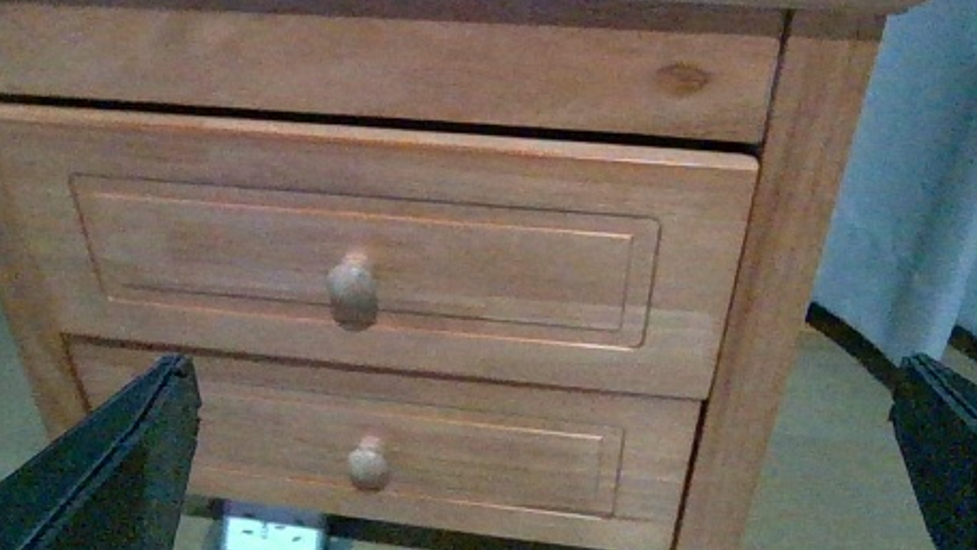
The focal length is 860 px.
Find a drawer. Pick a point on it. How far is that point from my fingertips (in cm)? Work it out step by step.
Where the fingertips would meet: pixel (537, 387), depth ≈ 10.0 cm
Drawer: pixel (400, 250), depth ≈ 43.7 cm
Forward = object depth − fingertip depth = 43.7 − 10.0 = 33.7 cm
Right of the fingertips ≈ -4.4 cm
Down from the fingertips ≈ 0.6 cm
Distance = √(forward² + right² + down²) = √(33.7² + (-4.4)² + 0.6²) = 34.0 cm
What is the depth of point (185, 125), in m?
0.423
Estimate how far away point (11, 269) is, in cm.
49.8
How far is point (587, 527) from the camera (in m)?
0.547
